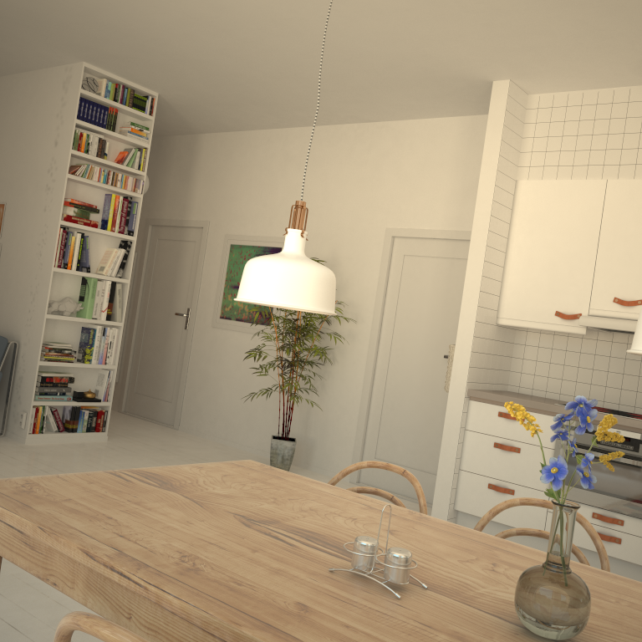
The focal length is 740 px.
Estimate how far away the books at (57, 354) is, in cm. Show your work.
Opposite edges: (42, 353), (73, 355)
Real size ≈ 24.2 cm
Size in the image = √((73 - 42)² + (355 - 353)²) = 31 px
Depth = focal length · real size / size in the image = 740 · 24.2 / 31 = 577.7 cm
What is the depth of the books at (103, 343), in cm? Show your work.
Opposite edges: (105, 327), (100, 363)
Real size ≈ 30.2 cm
Size in the image = √((105 - 100)² + (363 - 327)²) = 36 px
Depth = focal length · real size / size in the image = 740 · 30.2 / 36 = 620.8 cm
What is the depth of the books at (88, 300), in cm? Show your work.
Opposite edges: (90, 277), (84, 318)
Real size ≈ 33.1 cm
Size in the image = √((90 - 84)² + (318 - 277)²) = 41 px
Depth = focal length · real size / size in the image = 740 · 33.1 / 41 = 597.4 cm
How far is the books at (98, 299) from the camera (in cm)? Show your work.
Opposite edges: (101, 280), (95, 318)
Real size ≈ 31.5 cm
Size in the image = √((101 - 95)² + (318 - 280)²) = 38 px
Depth = focal length · real size / size in the image = 740 · 31.5 / 38 = 613.4 cm
